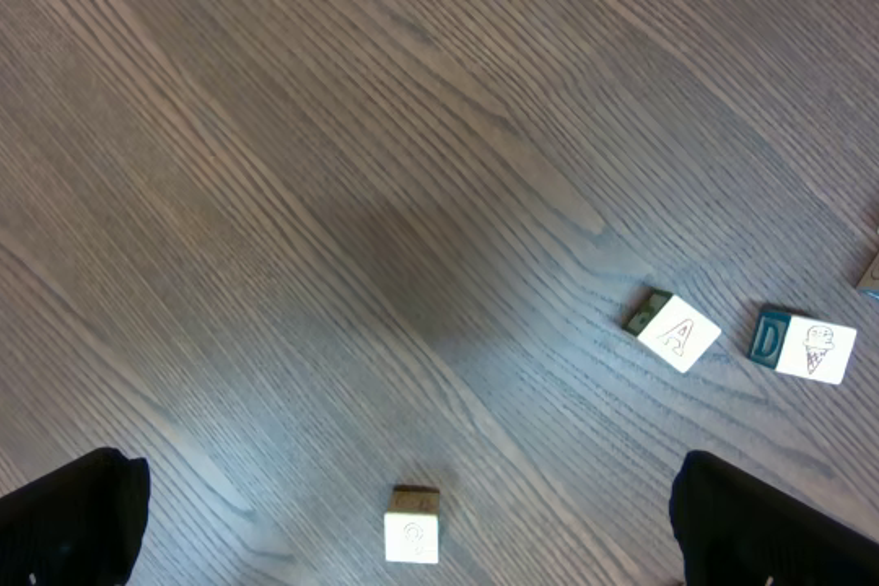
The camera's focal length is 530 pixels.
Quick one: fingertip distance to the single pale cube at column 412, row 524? 23.0 cm
